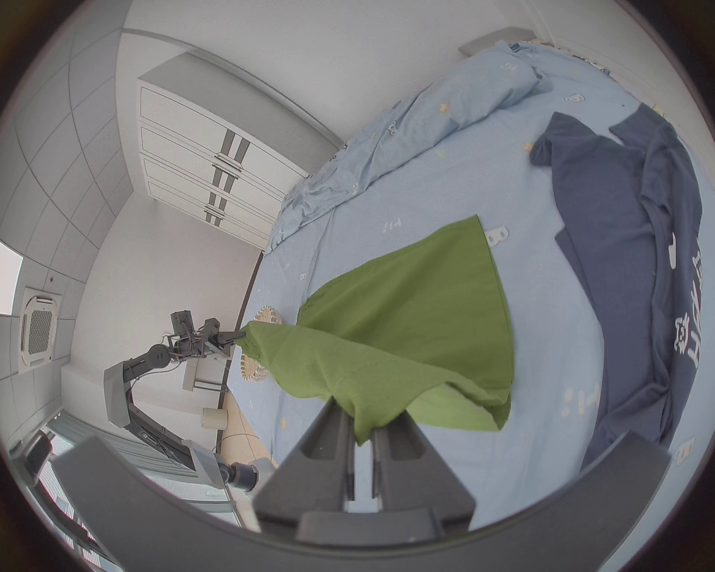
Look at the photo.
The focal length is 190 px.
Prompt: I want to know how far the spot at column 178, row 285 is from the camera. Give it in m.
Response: Roughly 2.463 meters

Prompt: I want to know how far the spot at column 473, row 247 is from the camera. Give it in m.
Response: Roughly 0.271 meters

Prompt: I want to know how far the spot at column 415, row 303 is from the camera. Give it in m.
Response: Roughly 0.306 meters

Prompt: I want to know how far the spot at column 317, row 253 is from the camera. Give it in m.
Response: Roughly 0.669 meters

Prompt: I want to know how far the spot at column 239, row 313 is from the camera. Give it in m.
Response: Roughly 3.151 meters

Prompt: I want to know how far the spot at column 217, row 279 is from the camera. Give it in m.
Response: Roughly 2.916 meters

